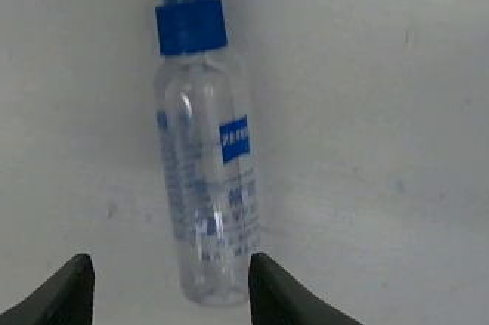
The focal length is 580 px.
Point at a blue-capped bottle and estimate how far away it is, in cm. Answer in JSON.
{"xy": [203, 95], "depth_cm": 19.1}
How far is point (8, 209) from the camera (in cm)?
23.6
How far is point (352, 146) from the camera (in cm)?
21.9
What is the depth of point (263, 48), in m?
0.21
